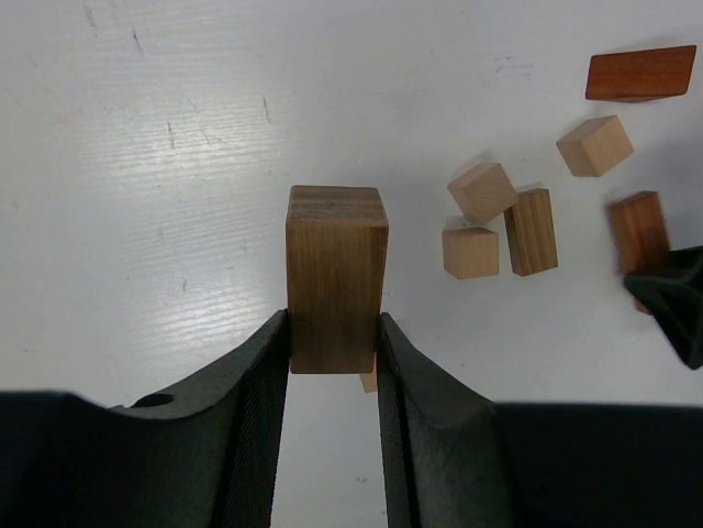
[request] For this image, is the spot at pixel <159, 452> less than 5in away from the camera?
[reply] Yes.
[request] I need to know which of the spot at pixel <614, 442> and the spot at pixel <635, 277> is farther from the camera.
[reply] The spot at pixel <635, 277>.
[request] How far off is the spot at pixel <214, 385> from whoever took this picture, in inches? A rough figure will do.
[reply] 3in.
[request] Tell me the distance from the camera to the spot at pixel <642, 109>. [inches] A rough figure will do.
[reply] 12in.
